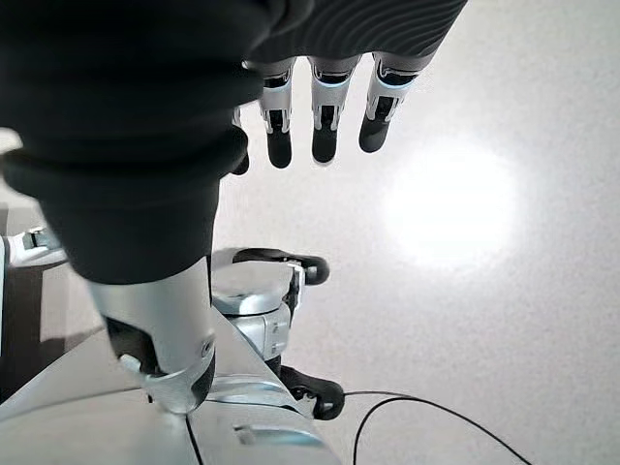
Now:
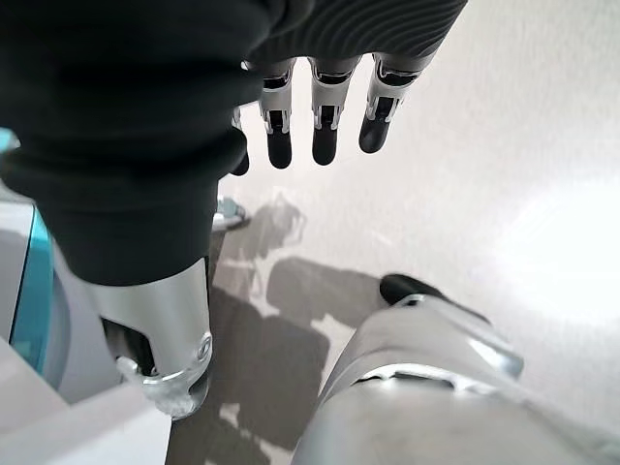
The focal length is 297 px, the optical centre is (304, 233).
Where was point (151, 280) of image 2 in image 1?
on the gripper
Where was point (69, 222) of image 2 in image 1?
on the gripper
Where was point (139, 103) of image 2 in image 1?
on the gripper
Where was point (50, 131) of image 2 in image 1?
on the gripper
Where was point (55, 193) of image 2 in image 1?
on the gripper
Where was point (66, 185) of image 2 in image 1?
on the gripper
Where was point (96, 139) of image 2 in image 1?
on the gripper
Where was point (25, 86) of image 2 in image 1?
on the gripper
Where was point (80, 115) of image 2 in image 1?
on the gripper
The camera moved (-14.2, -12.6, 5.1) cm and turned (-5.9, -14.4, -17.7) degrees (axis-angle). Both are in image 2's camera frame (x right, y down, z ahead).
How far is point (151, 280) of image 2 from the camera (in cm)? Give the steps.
Same point in image 1: it moves with the camera, so can't triangulate
Estimated depth ≈ 6.2 cm
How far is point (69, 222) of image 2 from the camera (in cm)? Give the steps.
Same point in image 1: it moves with the camera, so can't triangulate
Estimated depth ≈ 5.2 cm
